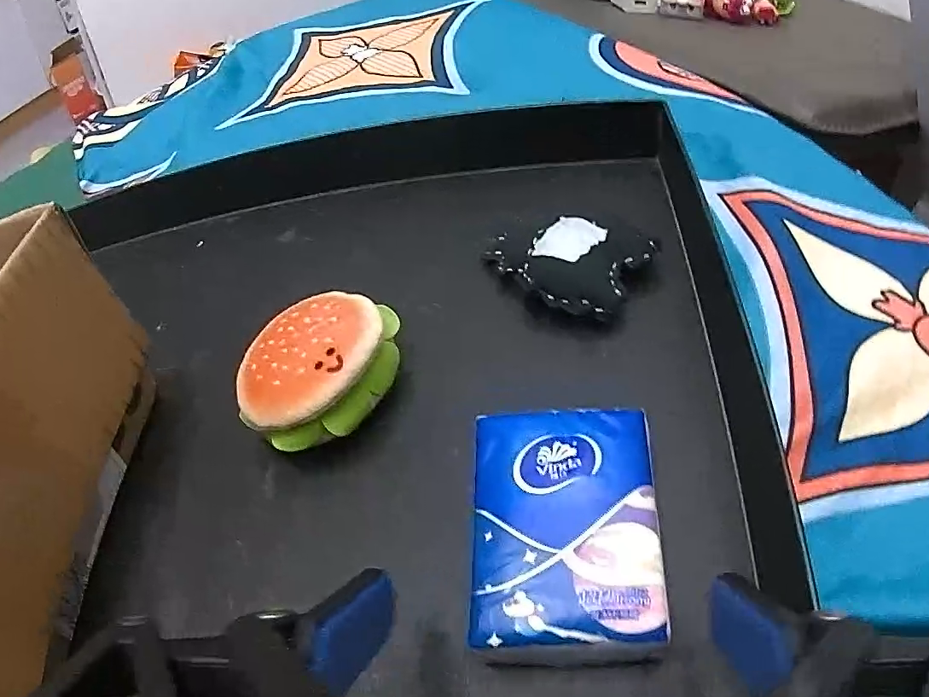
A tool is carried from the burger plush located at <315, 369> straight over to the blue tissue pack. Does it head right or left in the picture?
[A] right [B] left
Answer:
[A] right
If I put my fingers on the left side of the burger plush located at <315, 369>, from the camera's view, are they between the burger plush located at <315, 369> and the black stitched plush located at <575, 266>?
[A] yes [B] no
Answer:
[B] no
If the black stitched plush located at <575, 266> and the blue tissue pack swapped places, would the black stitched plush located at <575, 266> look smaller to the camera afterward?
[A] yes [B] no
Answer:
[B] no
